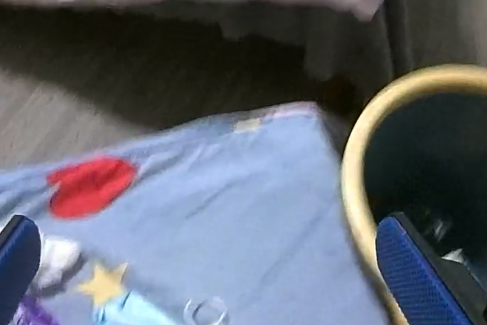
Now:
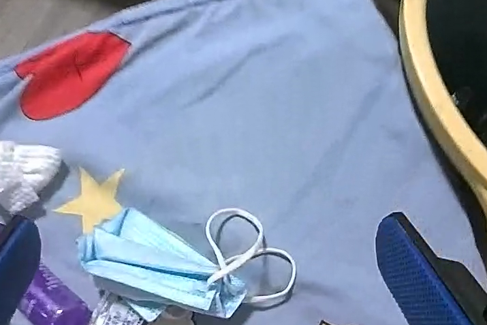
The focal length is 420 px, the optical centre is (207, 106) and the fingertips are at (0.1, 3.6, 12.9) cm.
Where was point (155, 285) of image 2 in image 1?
out of view
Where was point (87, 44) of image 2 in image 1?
[105, 166]
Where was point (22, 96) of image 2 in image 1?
[51, 199]
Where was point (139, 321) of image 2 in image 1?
out of view
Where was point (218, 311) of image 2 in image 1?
out of view
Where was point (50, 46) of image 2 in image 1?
[75, 163]
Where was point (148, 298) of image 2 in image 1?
out of view
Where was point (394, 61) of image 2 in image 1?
[334, 195]
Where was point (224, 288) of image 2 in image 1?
out of view
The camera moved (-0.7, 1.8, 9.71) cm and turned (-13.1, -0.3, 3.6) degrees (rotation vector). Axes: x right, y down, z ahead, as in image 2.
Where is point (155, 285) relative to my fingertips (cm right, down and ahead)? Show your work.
In image 1: out of view, so can't triangulate
Estimated depth: about 18.9 cm
Right of the camera: about -2.5 cm
Down from the camera: about 8.7 cm
Offset = (right, down, depth) - fingertips = (-2.5, 8.7, 18.9) - (0.1, 3.6, 12.9) = (-2.6, 5.1, 6.0) cm
Between the fingers? no
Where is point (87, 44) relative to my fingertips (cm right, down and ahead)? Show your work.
In image 1: (105, 166)
Lens distortion: too large to triangulate
Estimated depth: about 29.7 cm
Right of the camera: about -8.8 cm
Down from the camera: about -4.6 cm
Offset = (right, down, depth) - fingertips = (-8.8, -4.6, 29.7) - (0.1, 3.6, 12.9) = (-8.9, -8.2, 16.8) cm
Between the fingers? no
